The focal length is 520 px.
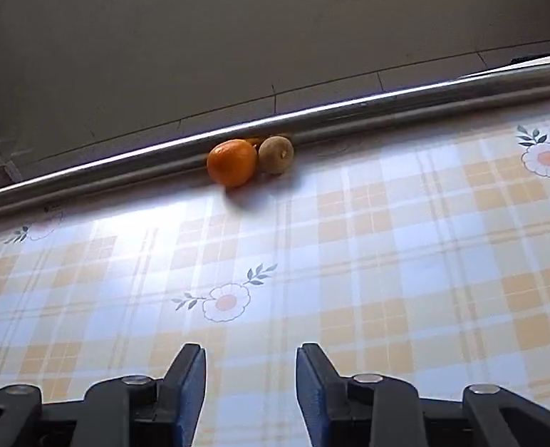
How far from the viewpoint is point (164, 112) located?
1557 millimetres

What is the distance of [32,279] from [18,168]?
1.34 metres

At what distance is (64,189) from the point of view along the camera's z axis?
1.533 ft

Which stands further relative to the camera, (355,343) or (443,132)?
(443,132)

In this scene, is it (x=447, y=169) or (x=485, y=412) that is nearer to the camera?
(x=485, y=412)

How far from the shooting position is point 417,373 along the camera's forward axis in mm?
256

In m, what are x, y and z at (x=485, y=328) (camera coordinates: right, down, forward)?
(0.111, 0.055, 0.261)

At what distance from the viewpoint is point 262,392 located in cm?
27.4

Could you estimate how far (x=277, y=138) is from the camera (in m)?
0.40

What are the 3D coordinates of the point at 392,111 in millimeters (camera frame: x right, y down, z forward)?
(92, -87, 402)

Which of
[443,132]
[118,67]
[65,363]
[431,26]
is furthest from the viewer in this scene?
[118,67]

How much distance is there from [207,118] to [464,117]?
1199 millimetres

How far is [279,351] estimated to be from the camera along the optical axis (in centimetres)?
29.2

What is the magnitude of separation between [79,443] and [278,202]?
319mm

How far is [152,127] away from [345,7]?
68.1 centimetres

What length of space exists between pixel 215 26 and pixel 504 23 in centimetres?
80.1

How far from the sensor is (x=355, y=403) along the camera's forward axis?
0.10 metres

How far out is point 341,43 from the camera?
4.558 ft

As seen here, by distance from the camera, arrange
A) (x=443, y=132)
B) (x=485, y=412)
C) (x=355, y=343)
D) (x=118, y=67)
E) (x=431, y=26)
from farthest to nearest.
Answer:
(x=118, y=67)
(x=431, y=26)
(x=443, y=132)
(x=355, y=343)
(x=485, y=412)

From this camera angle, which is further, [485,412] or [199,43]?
[199,43]

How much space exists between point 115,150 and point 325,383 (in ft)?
5.10

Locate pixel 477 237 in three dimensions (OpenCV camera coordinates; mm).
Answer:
(123, 8, 307)

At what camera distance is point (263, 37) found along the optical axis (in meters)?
1.39
